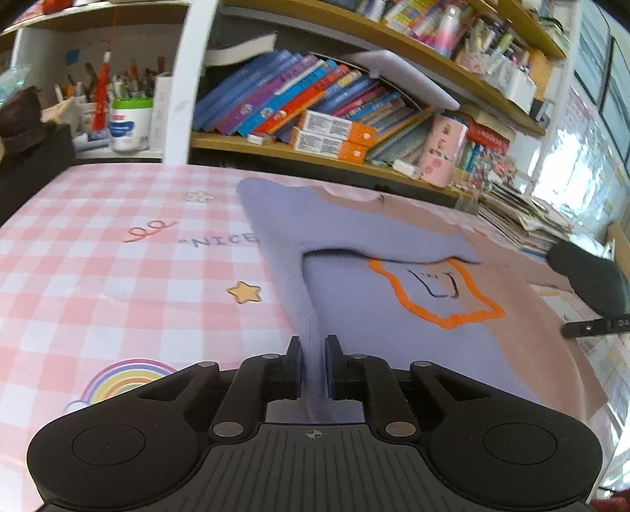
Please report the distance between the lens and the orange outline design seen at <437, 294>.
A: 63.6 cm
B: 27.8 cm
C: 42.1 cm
B: 27.8 cm
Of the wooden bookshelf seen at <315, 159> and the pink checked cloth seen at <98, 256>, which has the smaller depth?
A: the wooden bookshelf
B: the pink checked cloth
B: the pink checked cloth
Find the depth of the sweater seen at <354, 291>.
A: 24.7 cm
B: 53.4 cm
A: 24.7 cm
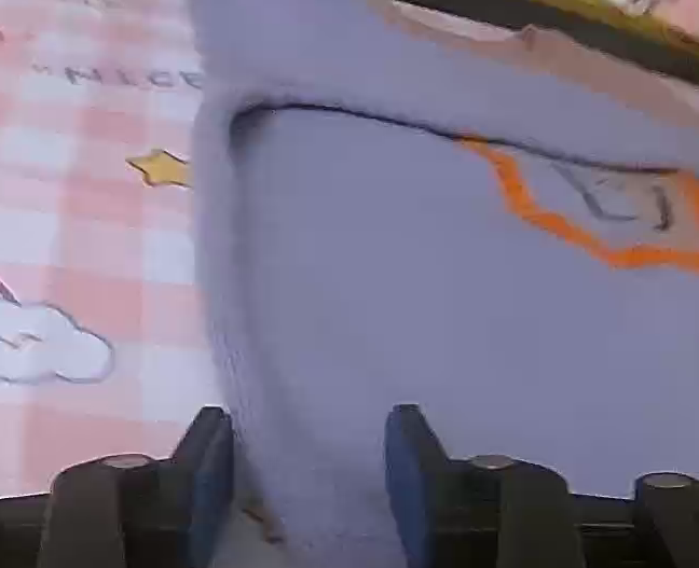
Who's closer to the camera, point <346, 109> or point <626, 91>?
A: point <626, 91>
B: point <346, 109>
B: point <346, 109>
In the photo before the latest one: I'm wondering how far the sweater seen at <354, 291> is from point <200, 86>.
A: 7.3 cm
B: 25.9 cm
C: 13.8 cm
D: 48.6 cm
D: 48.6 cm
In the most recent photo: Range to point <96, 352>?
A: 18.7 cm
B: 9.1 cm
A: 18.7 cm
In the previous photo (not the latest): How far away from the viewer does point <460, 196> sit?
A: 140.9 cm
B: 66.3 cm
B: 66.3 cm
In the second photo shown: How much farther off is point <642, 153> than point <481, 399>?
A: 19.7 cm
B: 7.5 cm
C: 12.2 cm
A: 19.7 cm
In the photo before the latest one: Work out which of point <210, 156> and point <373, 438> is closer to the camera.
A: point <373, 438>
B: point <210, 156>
A: point <373, 438>
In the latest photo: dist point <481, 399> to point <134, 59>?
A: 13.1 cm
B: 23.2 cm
B: 23.2 cm
